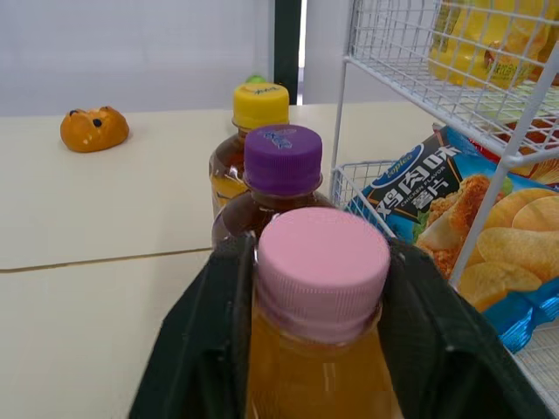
Of the spot at pixel (x=249, y=121) and the spot at pixel (x=314, y=329), the more remote from the camera is the spot at pixel (x=249, y=121).
Looking through the camera, the spot at pixel (x=503, y=239) is about 19.1 centimeters away.
Between the spot at pixel (x=218, y=202) and the spot at pixel (x=257, y=303), the one closer to the camera is the spot at pixel (x=257, y=303).
Judging by eye, the spot at pixel (x=428, y=107) is 17.8 centimeters from the camera.
The distance of the spot at pixel (x=428, y=107) from the spot at pixel (x=503, y=239) is about 8.6 centimeters.
The spot at pixel (x=281, y=117) and the spot at pixel (x=249, y=121) are 1.7 centimeters apart.
From the lens, the spot at pixel (x=281, y=117) is about 18.3 centimeters away.
distance from the spot at pixel (x=257, y=303) to the spot at pixel (x=218, y=202) is roughly 12.6 centimeters
